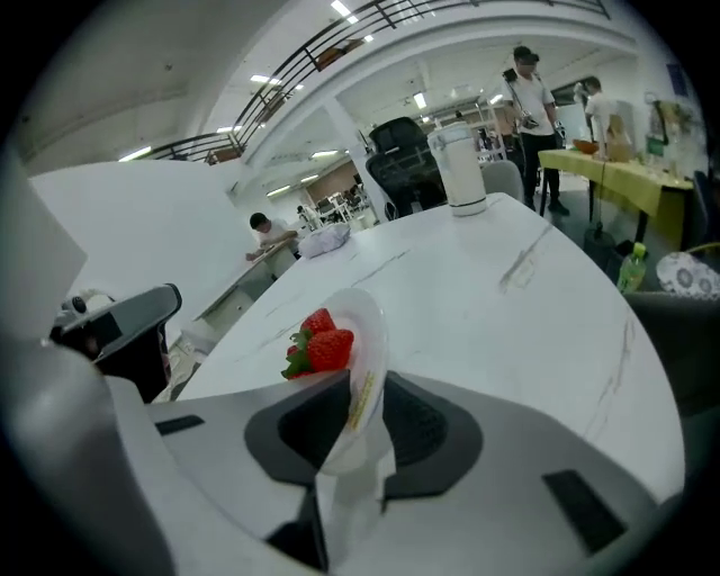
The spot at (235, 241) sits 1.58 m from the camera.
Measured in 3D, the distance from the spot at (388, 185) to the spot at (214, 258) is 1.69 m.
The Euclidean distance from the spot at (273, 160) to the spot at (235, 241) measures 3.06 m.
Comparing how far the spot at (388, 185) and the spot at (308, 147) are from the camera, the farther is the spot at (308, 147).
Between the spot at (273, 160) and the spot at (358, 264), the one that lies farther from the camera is the spot at (273, 160).
